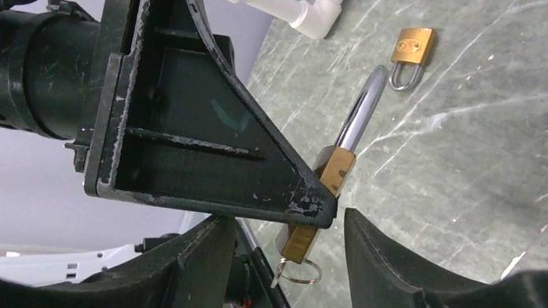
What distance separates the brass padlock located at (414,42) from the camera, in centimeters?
30.6cm.
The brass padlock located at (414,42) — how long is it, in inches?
2.2in.
